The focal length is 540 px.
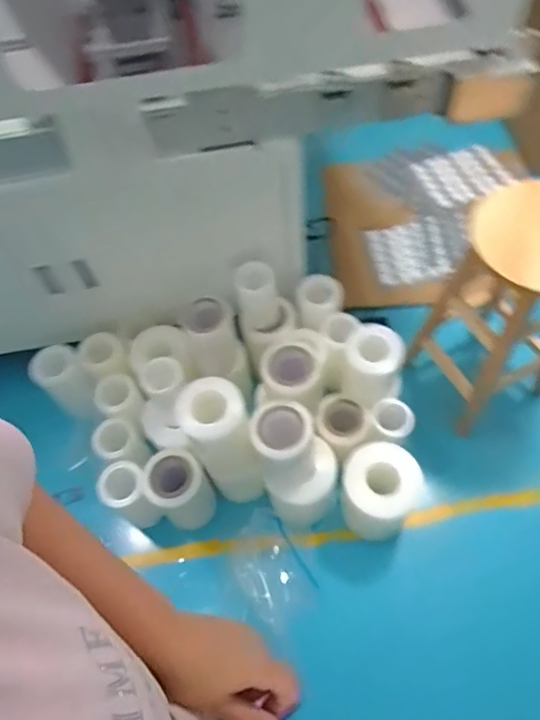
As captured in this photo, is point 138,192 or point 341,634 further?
point 341,634

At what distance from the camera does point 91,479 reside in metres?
1.526

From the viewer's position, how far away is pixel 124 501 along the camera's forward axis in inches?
50.11

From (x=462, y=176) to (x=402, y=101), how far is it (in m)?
0.946

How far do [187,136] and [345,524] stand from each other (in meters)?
0.980

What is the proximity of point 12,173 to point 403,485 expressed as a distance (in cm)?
107.6

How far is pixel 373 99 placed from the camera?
1.056 meters

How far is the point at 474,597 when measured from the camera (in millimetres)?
1317

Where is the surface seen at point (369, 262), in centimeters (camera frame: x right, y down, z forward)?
(33.5, -32.9, 183.1)

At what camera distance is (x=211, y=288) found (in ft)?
4.689

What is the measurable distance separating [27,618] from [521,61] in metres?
1.170

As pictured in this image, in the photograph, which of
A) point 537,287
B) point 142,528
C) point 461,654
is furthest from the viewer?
point 142,528

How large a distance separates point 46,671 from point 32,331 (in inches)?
57.43

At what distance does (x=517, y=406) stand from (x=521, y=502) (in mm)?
303

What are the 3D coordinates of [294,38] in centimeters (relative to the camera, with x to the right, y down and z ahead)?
(5.3, -69.1, 117.3)

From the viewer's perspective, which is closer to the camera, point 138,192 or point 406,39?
point 406,39

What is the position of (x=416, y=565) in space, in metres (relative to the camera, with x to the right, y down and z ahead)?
(0.365, 0.513, 1.357)

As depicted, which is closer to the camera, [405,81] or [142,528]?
[405,81]

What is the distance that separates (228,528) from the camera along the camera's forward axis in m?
1.389

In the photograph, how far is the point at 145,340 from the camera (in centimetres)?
151.4

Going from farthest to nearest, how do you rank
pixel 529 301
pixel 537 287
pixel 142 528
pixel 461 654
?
pixel 142 528
pixel 461 654
pixel 529 301
pixel 537 287

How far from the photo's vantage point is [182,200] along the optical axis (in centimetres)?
122.6

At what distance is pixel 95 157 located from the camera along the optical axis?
113.1 cm
